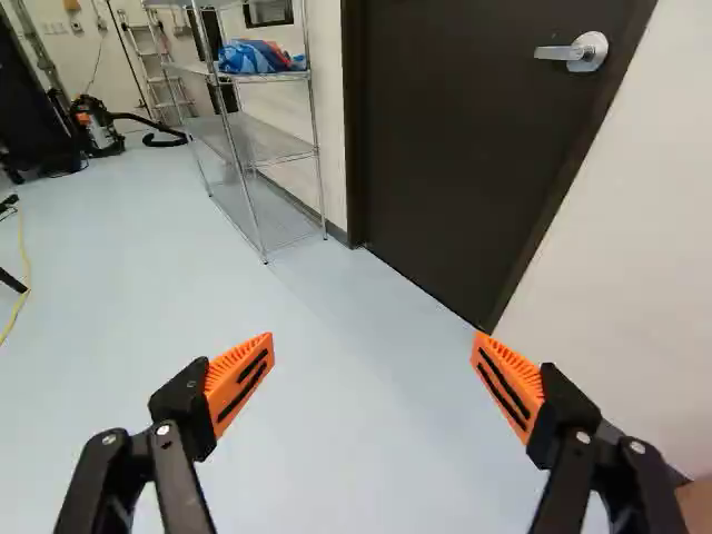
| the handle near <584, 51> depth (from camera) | 21.0 inches |
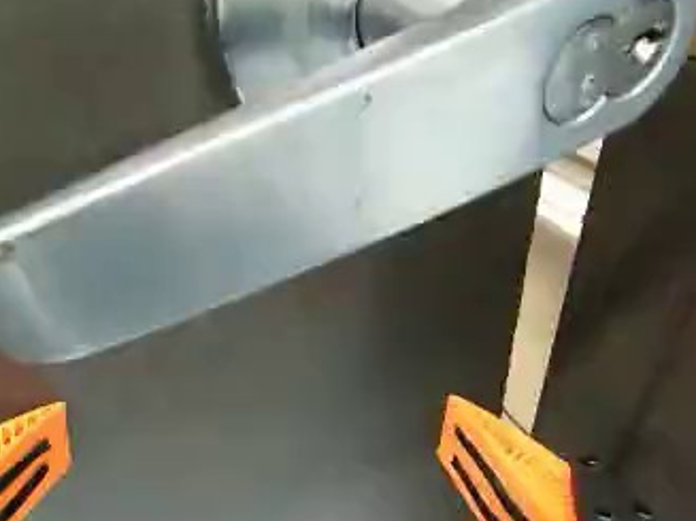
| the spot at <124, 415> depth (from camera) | 6.3 inches |
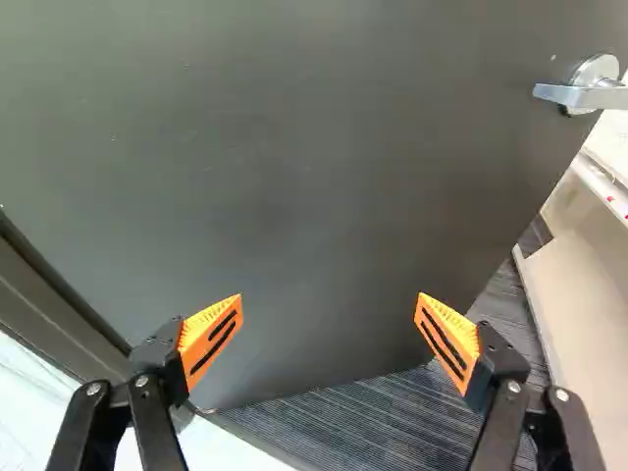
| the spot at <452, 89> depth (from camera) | 12.1 inches |
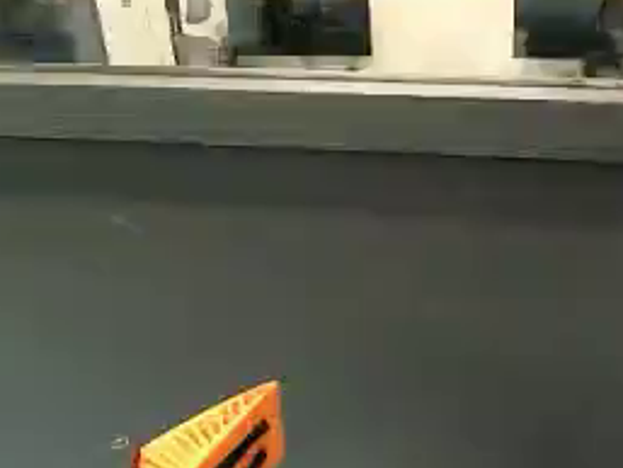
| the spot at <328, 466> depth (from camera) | 10.5 inches |
